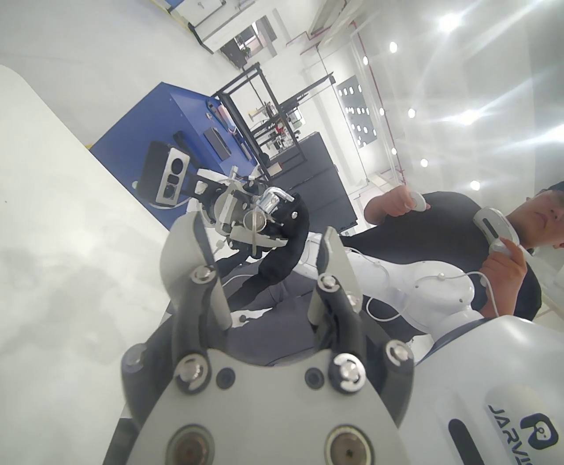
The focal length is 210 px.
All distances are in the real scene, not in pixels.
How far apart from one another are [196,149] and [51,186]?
0.40m

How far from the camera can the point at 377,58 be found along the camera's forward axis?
537.3 cm

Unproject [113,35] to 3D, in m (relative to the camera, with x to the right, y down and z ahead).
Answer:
(-1.678, -2.064, 1.980)

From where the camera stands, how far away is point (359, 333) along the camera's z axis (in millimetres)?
74

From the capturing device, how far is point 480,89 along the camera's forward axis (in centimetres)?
353.7

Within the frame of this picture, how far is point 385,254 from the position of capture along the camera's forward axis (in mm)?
750

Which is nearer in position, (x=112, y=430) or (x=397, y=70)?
(x=112, y=430)

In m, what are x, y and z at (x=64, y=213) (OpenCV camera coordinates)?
(-0.395, -0.036, 0.375)

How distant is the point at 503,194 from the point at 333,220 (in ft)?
11.06

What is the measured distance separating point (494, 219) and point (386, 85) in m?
6.72

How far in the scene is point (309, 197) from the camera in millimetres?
4904

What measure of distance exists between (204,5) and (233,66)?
185.5 cm

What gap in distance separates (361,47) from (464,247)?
7.51 m

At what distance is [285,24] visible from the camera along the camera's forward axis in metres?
5.62

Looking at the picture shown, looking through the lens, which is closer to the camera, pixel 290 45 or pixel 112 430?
pixel 112 430

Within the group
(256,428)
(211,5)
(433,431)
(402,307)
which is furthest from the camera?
(211,5)

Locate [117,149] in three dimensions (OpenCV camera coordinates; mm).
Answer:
(-513, -271, 667)

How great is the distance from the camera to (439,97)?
436.5cm

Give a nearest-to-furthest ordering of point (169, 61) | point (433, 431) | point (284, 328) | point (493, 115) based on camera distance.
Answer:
1. point (433, 431)
2. point (284, 328)
3. point (169, 61)
4. point (493, 115)

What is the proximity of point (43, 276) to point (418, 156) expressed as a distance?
7.04m

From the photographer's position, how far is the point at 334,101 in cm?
576.9

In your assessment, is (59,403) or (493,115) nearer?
(59,403)

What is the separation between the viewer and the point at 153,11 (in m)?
3.33
